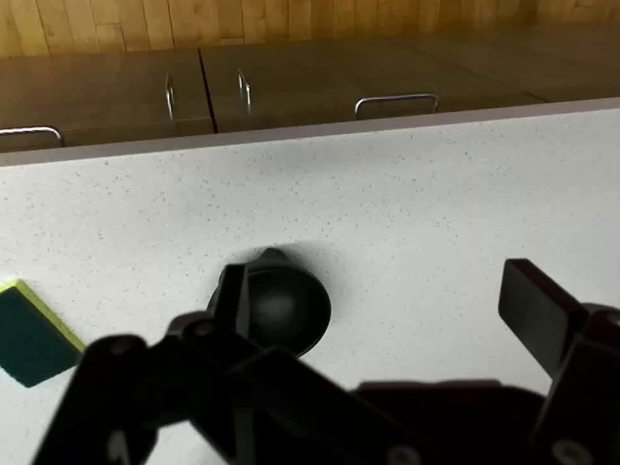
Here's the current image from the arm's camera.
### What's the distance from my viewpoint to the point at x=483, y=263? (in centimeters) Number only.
56.0

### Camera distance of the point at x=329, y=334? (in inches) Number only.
22.2

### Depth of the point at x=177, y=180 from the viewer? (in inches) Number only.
16.8

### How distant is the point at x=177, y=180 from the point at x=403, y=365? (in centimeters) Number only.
38.0

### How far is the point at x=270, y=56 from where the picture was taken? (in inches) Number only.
37.0

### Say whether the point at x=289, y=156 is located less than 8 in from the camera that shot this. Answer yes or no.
no

